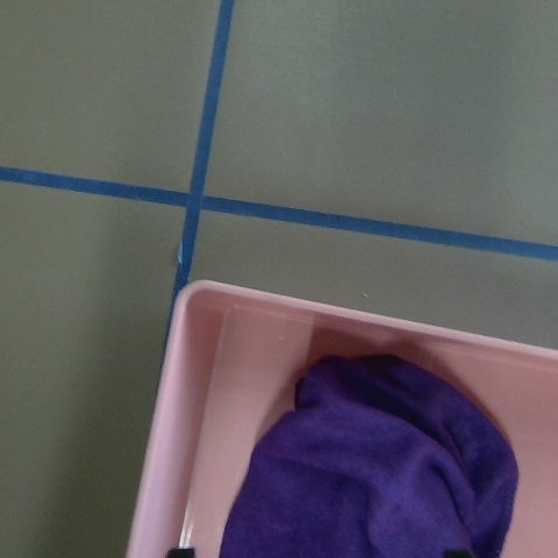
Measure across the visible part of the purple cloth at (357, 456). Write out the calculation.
Physical size ~ 16.3 cm
Opposite edges: (251, 456), (514, 456)
Size in pixels = 514 - 251 = 263 px
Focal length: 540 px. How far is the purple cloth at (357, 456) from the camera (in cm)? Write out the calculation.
Distance = focal length * physical size / size in pixels = 540 * 16.3 / 263 = 33.5 cm
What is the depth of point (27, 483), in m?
0.374
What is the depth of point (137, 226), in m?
0.380
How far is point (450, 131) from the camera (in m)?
0.374
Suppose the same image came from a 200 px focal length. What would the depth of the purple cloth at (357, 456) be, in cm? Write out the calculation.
Distance = focal length * physical size / size in pixels = 200 * 16.3 / 263 = 12.4 cm
